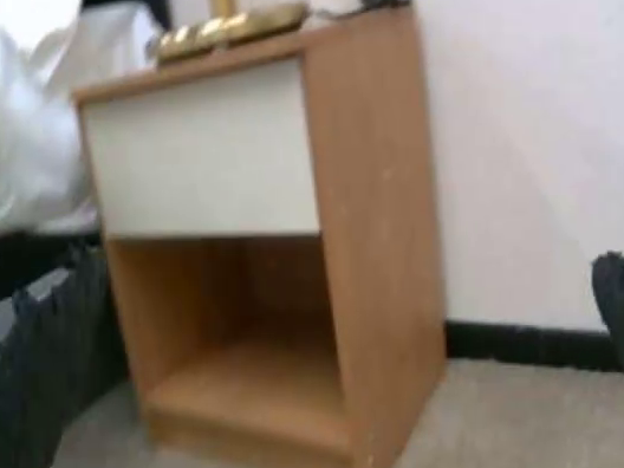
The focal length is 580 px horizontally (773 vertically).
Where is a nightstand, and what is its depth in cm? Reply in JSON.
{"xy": [259, 257], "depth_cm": 112.4}
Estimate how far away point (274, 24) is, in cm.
73.0
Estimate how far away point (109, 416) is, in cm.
105.6
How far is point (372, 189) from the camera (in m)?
0.726
